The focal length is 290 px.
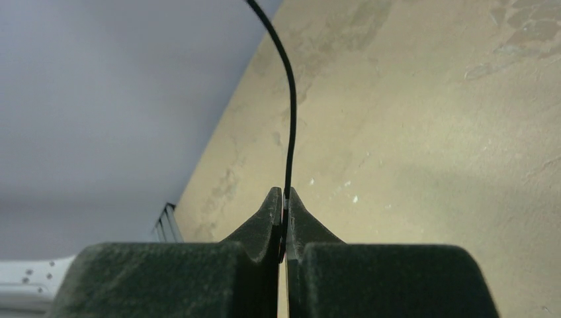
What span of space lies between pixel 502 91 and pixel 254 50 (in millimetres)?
619

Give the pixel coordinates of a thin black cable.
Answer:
(291, 99)

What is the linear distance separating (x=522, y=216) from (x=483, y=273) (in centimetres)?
4.2

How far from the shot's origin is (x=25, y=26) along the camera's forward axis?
51.8cm

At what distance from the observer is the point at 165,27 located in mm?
626

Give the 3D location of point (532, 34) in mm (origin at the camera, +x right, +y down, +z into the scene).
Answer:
(186, -97, 214)

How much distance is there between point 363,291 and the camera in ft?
0.101

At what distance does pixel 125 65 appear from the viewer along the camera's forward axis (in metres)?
0.607

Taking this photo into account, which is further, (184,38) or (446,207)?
(184,38)

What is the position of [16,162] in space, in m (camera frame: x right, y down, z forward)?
(-0.530, -0.002, 0.559)

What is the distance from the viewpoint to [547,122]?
18.6 centimetres

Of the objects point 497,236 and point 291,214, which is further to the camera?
point 497,236

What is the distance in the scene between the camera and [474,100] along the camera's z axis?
228 mm

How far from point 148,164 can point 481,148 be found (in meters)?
0.666

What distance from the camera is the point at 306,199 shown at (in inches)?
13.32

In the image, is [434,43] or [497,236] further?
[434,43]

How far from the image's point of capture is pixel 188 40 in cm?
65.4

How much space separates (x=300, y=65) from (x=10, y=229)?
667 mm
